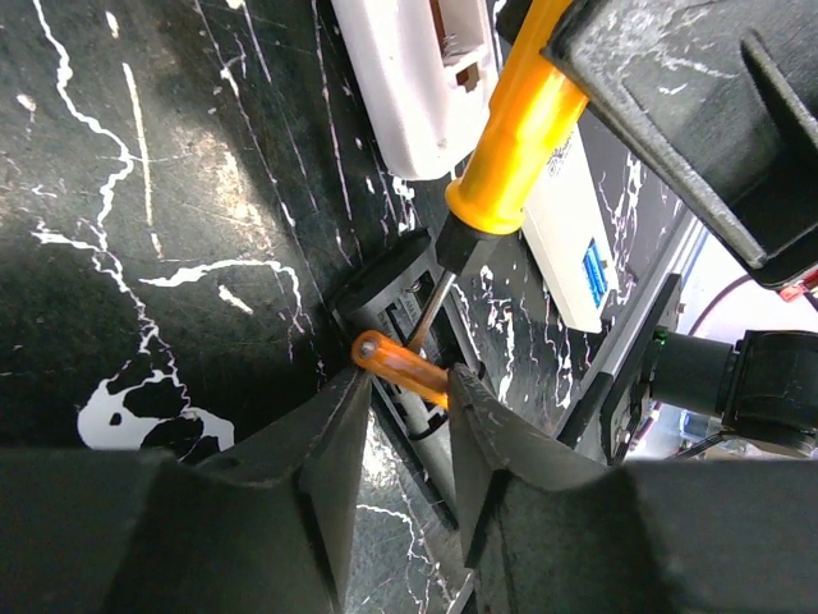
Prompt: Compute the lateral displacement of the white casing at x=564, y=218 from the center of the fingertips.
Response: Taken left-right from the claw, the white casing at x=564, y=218 is located 6.5 cm right.

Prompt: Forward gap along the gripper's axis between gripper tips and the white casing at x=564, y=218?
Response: Depth-wise, along the approach, the white casing at x=564, y=218 lies in front of the fingers by 8.3 cm.

